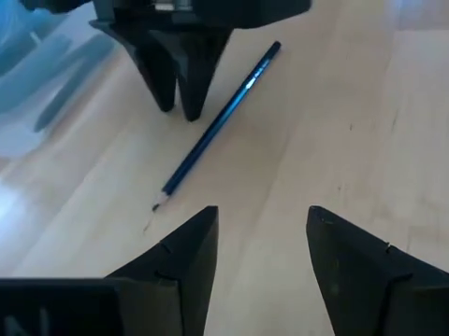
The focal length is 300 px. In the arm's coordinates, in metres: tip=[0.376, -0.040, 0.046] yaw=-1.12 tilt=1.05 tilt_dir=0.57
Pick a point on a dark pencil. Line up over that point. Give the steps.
Dark pencil: pixel (170, 187)
Spot straight below the gripper: (280, 276)
Error right in the picture ~ -0.066 m
Error up in the picture ~ 0.063 m
Picture right, in the arm's axes = (cos(yaw), sin(yaw)) = (cos(-1.12), sin(-1.12)) = (0.436, -0.900)
Picture up, in the arm's axes = (-sin(yaw), cos(yaw)) = (0.900, 0.436)
Move = error right * picture right + error up * picture up = -0.066 * (0.436, -0.900) + 0.063 * (0.900, 0.436) = (0.028, 0.087) m
Target = tip + move = (0.376, -0.040) + (0.028, 0.087) = (0.404, 0.047) m
Distance to move = sqrt(0.028**2 + 0.087**2) = 0.091 m
Lined up already (within 0.02 m)? 0.091 >= 0.02, so no
